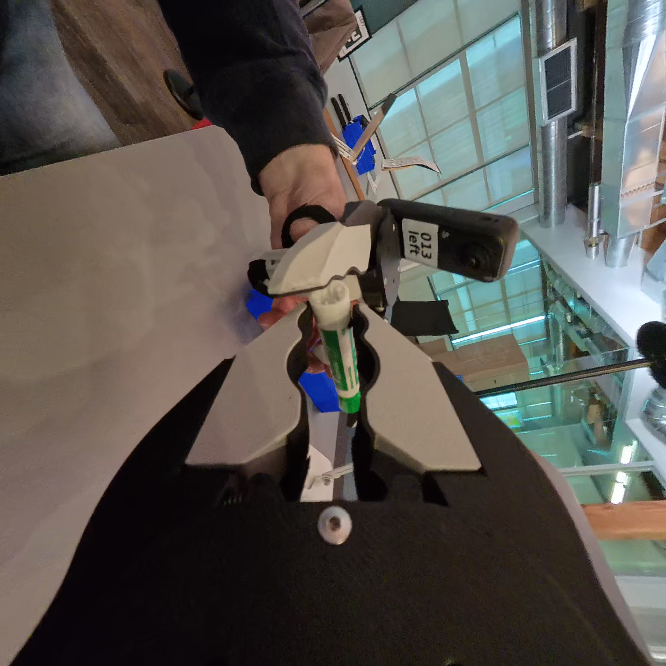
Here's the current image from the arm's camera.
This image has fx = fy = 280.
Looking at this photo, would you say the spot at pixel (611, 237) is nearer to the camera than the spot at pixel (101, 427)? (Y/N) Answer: N
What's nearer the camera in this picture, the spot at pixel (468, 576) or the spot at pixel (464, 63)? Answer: the spot at pixel (468, 576)
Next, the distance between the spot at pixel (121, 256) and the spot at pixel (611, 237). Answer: 4.50 metres
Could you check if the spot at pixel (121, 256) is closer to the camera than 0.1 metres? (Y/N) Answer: N
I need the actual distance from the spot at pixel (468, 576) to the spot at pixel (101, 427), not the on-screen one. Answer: 0.29 metres
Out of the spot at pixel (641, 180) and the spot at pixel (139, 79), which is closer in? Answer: the spot at pixel (139, 79)
